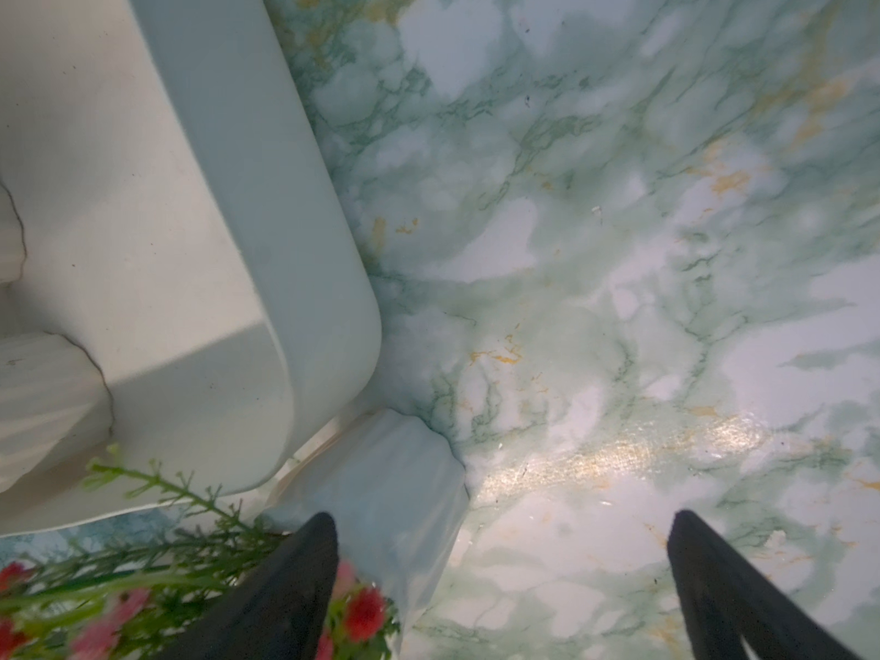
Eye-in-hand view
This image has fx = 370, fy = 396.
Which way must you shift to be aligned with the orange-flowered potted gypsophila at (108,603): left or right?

Left.

